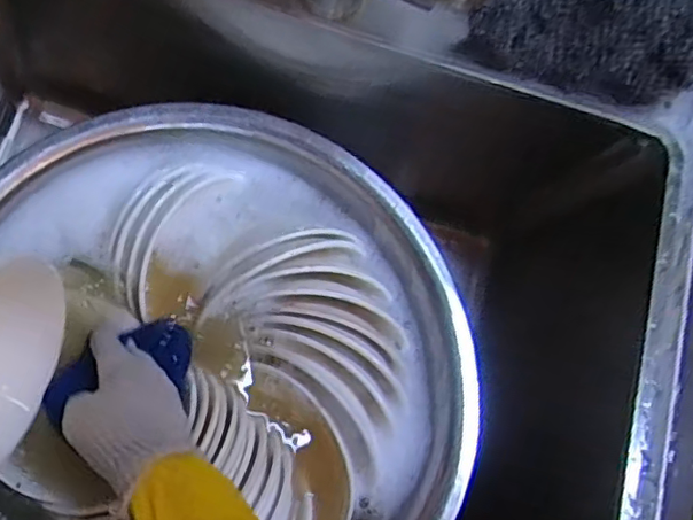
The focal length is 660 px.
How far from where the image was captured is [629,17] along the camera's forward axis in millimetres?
507

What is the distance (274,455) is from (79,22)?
45.2 cm

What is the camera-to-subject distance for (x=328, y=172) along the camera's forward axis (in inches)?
24.19

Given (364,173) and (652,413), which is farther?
(364,173)

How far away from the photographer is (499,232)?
0.722 metres

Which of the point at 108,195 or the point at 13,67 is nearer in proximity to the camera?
the point at 108,195

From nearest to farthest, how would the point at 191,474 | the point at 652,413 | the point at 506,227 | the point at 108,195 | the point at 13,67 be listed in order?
the point at 191,474, the point at 652,413, the point at 108,195, the point at 13,67, the point at 506,227

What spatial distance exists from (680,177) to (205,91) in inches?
17.41

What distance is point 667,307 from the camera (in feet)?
1.712

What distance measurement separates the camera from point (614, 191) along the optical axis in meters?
0.591

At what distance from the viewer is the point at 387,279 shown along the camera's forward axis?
61.6cm

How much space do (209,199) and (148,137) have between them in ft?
0.253

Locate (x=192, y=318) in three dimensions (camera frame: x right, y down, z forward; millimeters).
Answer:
(-134, 51, 559)

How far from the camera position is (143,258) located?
1.772 feet

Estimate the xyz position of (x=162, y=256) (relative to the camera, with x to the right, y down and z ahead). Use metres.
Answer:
(-0.162, -0.004, 0.562)

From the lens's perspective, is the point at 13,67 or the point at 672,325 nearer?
the point at 672,325

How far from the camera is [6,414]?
0.441m

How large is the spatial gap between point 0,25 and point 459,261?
53.7cm

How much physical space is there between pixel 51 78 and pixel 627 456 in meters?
0.596

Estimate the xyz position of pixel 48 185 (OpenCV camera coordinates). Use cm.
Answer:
(-25.4, -6.6, 52.8)

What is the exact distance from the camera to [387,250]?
0.617 m

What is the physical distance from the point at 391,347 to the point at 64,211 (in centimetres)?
31.1

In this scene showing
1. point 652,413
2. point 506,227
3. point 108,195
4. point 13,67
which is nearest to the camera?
point 652,413
